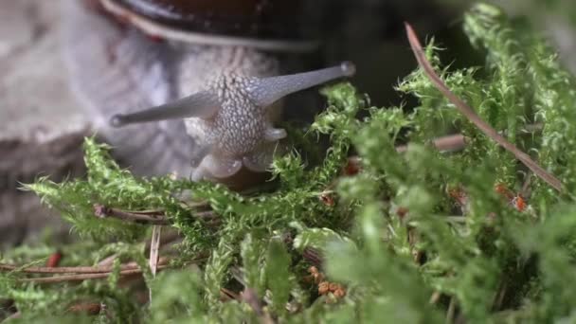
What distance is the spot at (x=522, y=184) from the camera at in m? Around 0.156 metres.
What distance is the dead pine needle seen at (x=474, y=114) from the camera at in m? Around 0.149 metres.
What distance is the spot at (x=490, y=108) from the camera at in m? Around 0.154 metres.
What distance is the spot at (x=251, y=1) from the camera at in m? Around 0.208 metres.
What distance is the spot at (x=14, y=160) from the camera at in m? Around 0.207 metres.
